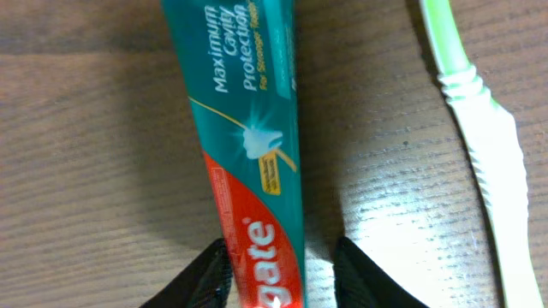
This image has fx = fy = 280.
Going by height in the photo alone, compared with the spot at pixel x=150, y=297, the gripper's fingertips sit higher.
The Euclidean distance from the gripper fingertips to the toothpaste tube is 7.0 cm.
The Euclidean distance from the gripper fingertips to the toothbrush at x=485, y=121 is 7.5 cm.
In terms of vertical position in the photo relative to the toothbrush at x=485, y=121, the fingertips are further down.
